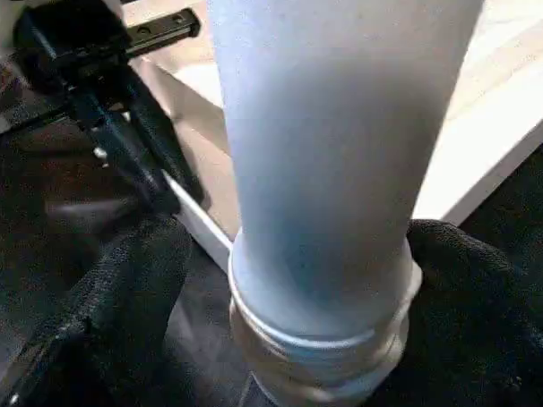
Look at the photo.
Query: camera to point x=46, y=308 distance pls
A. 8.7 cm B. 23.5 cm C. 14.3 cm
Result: C.
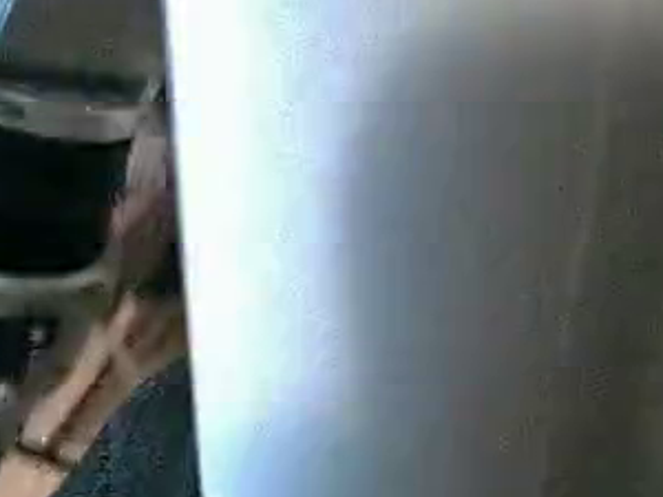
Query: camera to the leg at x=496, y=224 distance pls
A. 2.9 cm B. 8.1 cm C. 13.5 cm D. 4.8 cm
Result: D.
